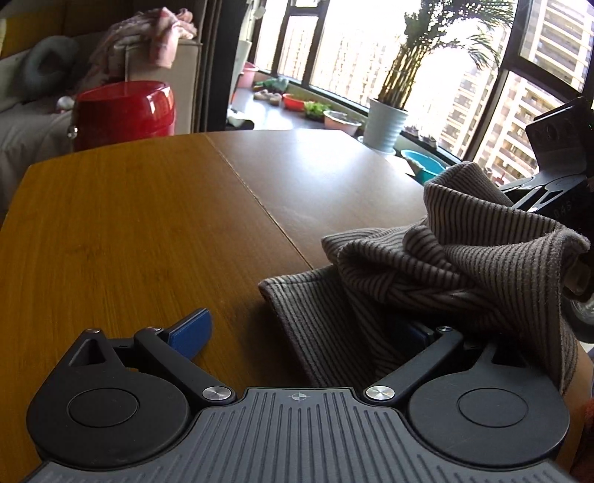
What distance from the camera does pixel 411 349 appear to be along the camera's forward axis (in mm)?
106

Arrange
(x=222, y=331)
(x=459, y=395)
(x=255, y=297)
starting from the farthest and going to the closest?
(x=255, y=297)
(x=222, y=331)
(x=459, y=395)

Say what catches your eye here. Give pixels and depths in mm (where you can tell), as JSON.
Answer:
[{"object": "grey-and-black striped garment", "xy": [464, 260]}, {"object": "red drum stool", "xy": [122, 114], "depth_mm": 411}, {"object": "wooden table", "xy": [130, 223], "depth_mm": 198}, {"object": "potted plant", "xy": [386, 122], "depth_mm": 1738}, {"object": "blue basin", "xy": [423, 161], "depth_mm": 1737}]

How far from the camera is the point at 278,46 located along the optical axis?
2.884m

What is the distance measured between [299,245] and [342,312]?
8.6cm

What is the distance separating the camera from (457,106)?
63.35 inches

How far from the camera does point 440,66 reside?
61.94 inches

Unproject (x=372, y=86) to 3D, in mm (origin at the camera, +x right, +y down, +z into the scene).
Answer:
(689, -1476, 2204)

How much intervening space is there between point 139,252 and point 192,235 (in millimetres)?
44

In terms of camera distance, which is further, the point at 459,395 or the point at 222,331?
the point at 222,331

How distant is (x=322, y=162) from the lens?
14.15 inches

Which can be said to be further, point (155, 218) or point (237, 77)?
point (237, 77)

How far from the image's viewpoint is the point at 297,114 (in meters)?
2.483

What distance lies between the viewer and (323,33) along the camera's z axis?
2.319 m

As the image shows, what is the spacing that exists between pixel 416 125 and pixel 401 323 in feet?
7.476

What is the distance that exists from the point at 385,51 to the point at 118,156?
2.522 metres

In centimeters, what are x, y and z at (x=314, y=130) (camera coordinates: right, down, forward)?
(2.9, -20.0, 45.7)

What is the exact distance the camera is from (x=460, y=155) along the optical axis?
5.772 feet
